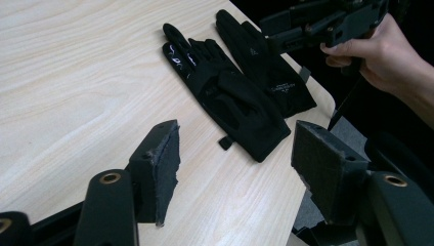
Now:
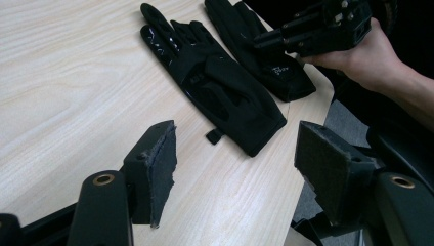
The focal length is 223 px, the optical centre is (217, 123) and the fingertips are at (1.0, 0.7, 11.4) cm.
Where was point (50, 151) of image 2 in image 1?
[88, 150]
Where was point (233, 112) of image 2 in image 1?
[243, 121]
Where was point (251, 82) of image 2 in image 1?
[258, 95]
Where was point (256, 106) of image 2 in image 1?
[263, 116]
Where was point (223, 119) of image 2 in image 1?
[234, 128]
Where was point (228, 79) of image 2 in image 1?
[239, 92]
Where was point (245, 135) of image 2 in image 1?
[253, 142]
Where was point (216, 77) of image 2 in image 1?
[228, 89]
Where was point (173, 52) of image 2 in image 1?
[191, 67]
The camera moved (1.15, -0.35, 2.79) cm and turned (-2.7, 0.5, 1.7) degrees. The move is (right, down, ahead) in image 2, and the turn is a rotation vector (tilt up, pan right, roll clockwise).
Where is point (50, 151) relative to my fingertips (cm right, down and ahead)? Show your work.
In image 1: (88, 150)
Lens distortion: small
With the camera's turn undone = (88, 150) rotated by (2.7, -0.5, -1.7) degrees = (87, 143)
Shift in x = 87 - 50 = 37 px
Pixels from centre = 87 - 217 = -130 px
Depth = (focal length · move right - pixels from centre · move ahead) / shift = (223 · 1.15 - (-130) · 2.79) / 37 = (256.45 - (-362.7)) / 37 = 619.15 / 37 = 16.7 cm
Right of the camera = (x - centre x) · depth / focal length = (50 - 217) · 16.7 / 223 = -12.5 cm
Down from the camera = (y - centre y) · depth / focal length = (151 - 123) · 16.7 / 223 = 2.1 cm
Offset = (right, down, depth) - fingertips = (-12.5, 2.1, 16.7) - (1.0, 0.7, 11.4) = (-13.5, 1.4, 5.3) cm
Would closing now pinch that exact spot? no
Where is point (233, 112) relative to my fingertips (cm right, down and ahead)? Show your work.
In image 1: (243, 121)
Lens distortion: small
With the camera's turn undone = (243, 121) rotated by (2.7, -0.5, -1.7) degrees = (241, 110)
Shift in x = 241 - 233 = 8 px, too small to triangulate
Estimated depth ≈ 24.8 cm
Right of the camera = (x - centre x) · depth / focal length = (233 - 217) · 24.8 / 223 = 1.8 cm
Down from the camera = (y - centre y) · depth / focal length = (112 - 123) · 24.8 / 223 = -1.2 cm
Offset = (right, down, depth) - fingertips = (1.8, -1.2, 24.8) - (1.0, 0.7, 11.4) = (0.8, -1.9, 13.4) cm
Would closing now pinch that exact spot? no
